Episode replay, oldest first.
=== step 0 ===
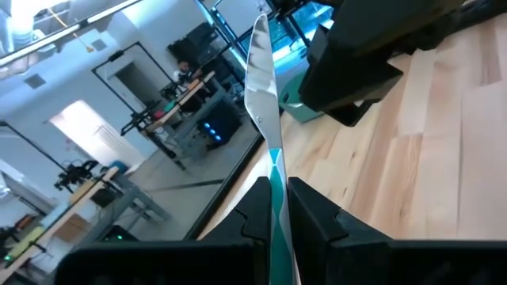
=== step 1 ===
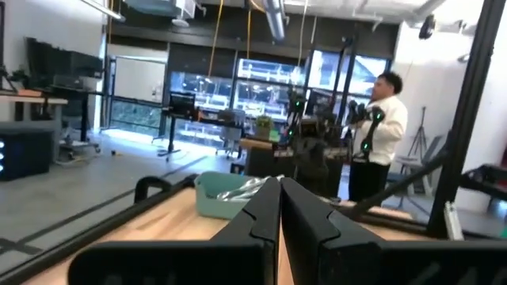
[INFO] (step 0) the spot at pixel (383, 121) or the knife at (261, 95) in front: knife at (261, 95)
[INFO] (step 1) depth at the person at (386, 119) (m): 2.04
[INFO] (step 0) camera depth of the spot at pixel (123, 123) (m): 4.39
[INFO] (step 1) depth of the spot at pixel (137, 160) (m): 4.04
